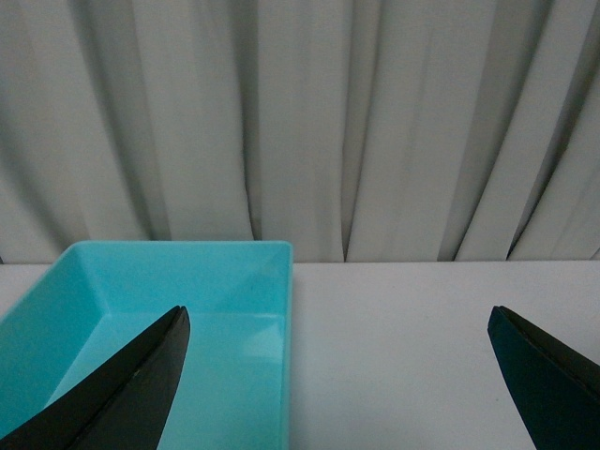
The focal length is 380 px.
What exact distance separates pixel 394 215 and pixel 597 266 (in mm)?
326

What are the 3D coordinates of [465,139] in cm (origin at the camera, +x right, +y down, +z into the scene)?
(19.6, -10.8, 44.1)

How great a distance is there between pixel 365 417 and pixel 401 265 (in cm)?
25.1

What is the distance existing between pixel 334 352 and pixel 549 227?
356 mm

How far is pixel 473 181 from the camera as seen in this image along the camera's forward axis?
1.607 ft

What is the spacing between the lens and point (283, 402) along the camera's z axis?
24.6 centimetres

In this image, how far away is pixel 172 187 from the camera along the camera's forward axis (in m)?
0.463

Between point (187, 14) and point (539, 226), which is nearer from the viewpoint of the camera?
point (187, 14)

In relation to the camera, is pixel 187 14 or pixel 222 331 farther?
pixel 222 331

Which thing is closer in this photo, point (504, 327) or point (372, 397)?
point (504, 327)

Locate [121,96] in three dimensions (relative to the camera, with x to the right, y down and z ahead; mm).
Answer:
(-204, -154, 425)

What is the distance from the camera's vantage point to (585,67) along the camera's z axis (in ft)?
1.328

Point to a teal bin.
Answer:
[188, 246]

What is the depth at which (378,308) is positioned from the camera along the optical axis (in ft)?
1.547

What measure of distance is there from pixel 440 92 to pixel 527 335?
380mm

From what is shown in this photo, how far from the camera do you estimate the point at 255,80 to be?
0.408m

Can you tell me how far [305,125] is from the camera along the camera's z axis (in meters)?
0.428

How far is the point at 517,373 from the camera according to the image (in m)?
0.089
